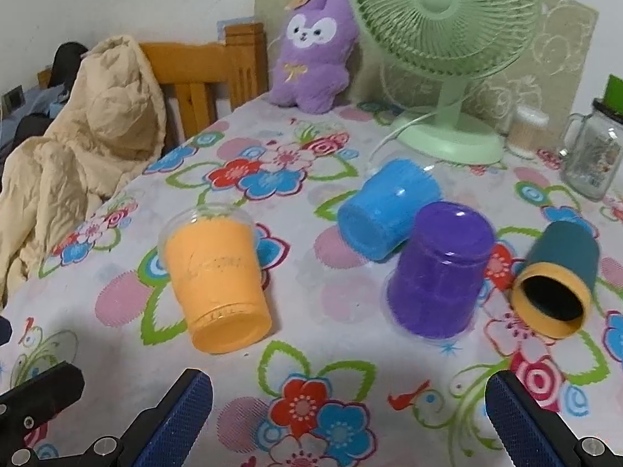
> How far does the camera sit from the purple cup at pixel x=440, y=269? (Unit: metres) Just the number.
0.195
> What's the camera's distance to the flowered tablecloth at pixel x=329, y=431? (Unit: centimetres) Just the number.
19.1
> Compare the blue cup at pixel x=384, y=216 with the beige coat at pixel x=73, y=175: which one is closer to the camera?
blue cup
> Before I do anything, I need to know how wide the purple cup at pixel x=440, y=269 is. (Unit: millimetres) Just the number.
57
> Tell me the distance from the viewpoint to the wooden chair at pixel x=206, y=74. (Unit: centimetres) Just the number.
57.2
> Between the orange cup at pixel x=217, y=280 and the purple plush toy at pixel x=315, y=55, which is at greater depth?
purple plush toy
